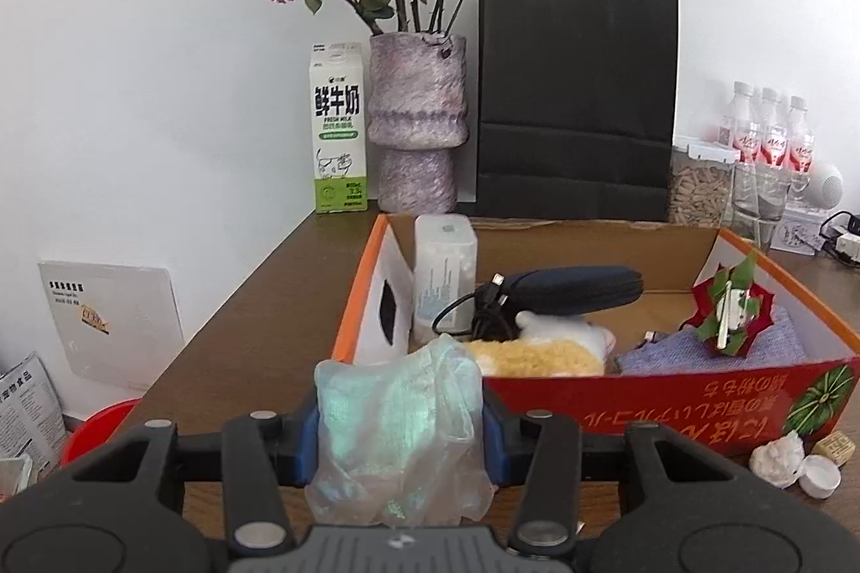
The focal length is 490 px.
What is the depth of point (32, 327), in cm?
103.4
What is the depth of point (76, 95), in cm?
75.0
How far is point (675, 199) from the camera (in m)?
0.582
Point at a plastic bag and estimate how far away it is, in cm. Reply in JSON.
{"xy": [401, 427], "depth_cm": 11.8}
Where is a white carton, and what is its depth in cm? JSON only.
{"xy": [336, 65], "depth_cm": 59.3}
